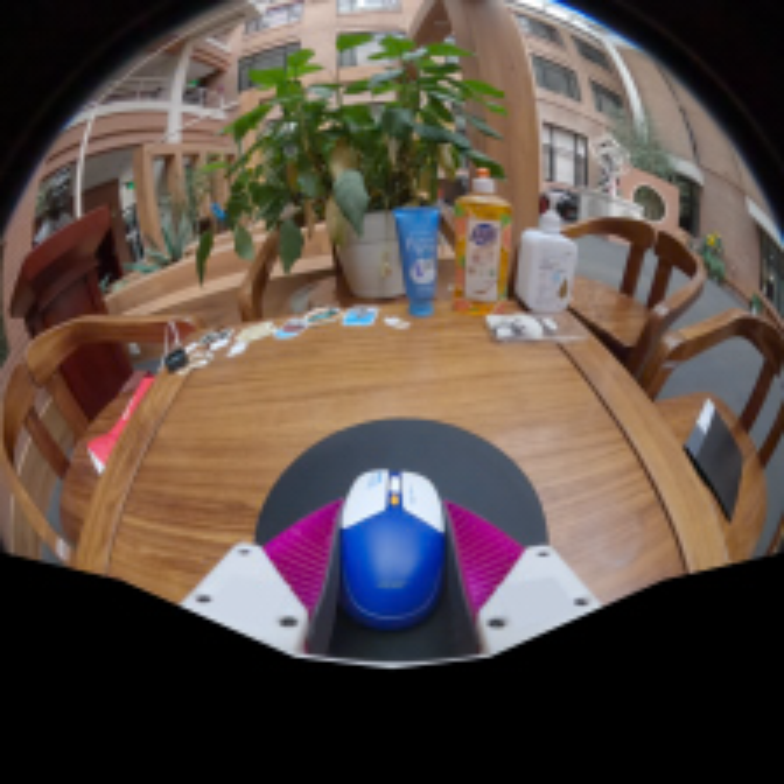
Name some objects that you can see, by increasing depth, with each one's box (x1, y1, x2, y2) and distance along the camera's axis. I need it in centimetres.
black round mouse pad: [256, 420, 550, 662], 23.0 cm
yellow dish soap bottle: [452, 168, 511, 315], 34.6 cm
blue squeeze tube: [392, 206, 441, 315], 36.6 cm
white pump bottle: [514, 196, 578, 312], 40.3 cm
small sticker: [273, 318, 308, 340], 44.6 cm
small sticker: [234, 322, 276, 343], 45.0 cm
small sticker: [343, 308, 378, 326], 45.6 cm
small sticker: [304, 308, 340, 326], 46.6 cm
wooden chair: [564, 217, 707, 378], 71.2 cm
wooden chair: [238, 231, 346, 322], 71.8 cm

